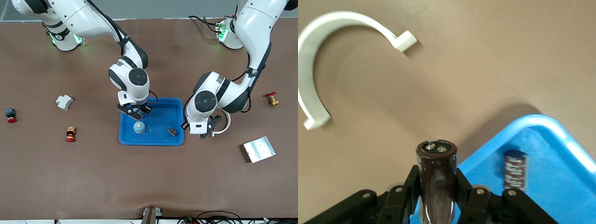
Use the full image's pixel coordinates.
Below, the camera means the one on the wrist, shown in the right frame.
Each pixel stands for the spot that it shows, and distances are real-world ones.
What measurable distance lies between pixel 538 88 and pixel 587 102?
61 mm

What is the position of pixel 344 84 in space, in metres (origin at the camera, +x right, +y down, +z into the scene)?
(-0.147, -0.042, 0.253)

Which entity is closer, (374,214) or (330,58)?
(374,214)

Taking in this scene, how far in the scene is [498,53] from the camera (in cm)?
21.9

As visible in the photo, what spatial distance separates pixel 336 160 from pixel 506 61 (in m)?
0.290

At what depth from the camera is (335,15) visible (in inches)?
8.28

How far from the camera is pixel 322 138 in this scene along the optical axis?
27.8 centimetres

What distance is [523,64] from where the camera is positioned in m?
0.217

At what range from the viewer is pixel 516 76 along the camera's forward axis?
222 mm

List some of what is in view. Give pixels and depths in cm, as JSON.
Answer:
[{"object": "dark brown capacitor", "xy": [435, 182], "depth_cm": 12.4}]

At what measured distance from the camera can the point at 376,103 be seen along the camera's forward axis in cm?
25.3

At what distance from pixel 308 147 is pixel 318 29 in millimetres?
180

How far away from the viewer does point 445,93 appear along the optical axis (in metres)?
0.237

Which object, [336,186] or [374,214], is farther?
[336,186]

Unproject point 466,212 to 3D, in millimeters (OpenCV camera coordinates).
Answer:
(9, 49, 89)

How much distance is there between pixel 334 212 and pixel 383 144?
0.177 m

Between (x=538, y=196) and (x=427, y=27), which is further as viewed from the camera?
(x=538, y=196)

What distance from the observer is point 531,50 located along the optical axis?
0.213m
